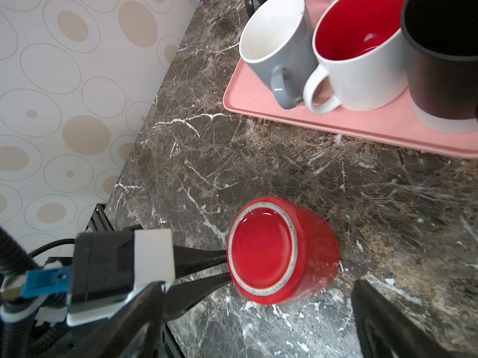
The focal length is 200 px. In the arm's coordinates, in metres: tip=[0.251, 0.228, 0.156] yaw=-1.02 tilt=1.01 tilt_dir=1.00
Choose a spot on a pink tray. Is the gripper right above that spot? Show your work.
Pink tray: at (343, 127)
Going straight down, the gripper lands at: (316, 281)
Gap right in the picture ≈ 0.035 m
Gap up in the picture ≈ 0.156 m
Picture right, in the arm's axes = (cos(yaw), sin(yaw)) = (cos(-1.02), sin(-1.02)) = (0.523, -0.852)
Picture up, in the arm's axes = (-sin(yaw), cos(yaw)) = (0.852, 0.523)
Move = gap right × picture right + gap up × picture up = 0.035 × (0.523, -0.852) + 0.156 × (0.852, 0.523) = (0.151, 0.052) m
New position = tip + move = (0.251, 0.228) + (0.151, 0.052) = (0.402, 0.280) m
Length of the move = √(0.151² + 0.052²) = 0.160 m
Lined up (within 0.02 m)? 0.160 ≥ 0.02, so no
